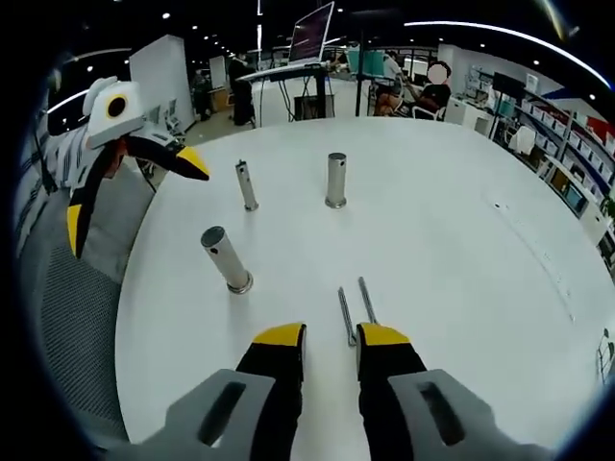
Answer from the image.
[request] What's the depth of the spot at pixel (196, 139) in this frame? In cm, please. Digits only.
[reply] 267.3
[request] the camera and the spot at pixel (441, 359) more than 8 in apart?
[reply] No.
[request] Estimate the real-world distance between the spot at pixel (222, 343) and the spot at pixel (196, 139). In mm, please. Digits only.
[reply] 3645
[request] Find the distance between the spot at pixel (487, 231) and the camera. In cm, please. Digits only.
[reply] 21.3
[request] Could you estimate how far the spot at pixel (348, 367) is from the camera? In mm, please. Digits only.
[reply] 123
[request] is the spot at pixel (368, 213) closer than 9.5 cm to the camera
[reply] No.
